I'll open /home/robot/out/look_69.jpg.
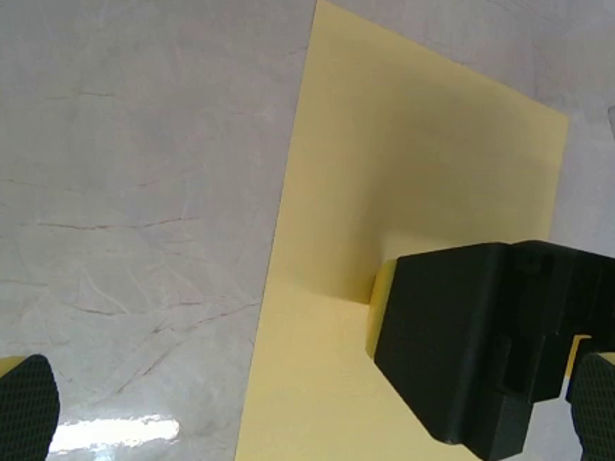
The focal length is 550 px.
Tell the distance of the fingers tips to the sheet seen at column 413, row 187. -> About 5.7 inches.
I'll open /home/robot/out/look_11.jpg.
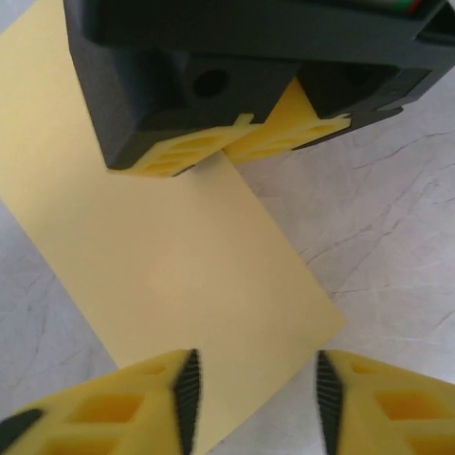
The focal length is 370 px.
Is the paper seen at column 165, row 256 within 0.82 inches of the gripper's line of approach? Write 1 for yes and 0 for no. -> 0
